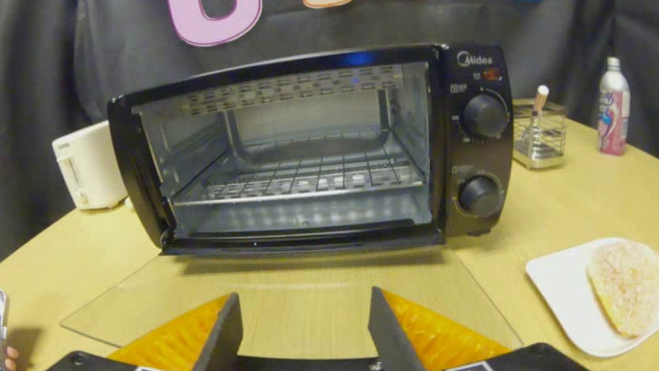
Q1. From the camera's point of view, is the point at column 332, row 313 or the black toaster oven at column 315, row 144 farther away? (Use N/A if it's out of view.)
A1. the black toaster oven at column 315, row 144

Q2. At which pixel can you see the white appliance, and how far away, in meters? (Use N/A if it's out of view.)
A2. column 86, row 168, 0.427 meters

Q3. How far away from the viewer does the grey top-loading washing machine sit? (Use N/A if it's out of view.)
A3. N/A

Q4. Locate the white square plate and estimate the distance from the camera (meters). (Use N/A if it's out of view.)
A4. column 559, row 289, 0.188 meters

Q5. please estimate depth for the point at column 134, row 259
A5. approximately 0.324 meters

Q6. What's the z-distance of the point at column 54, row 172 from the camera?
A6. approximately 0.675 meters

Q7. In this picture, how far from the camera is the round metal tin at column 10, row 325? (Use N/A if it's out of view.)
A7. N/A

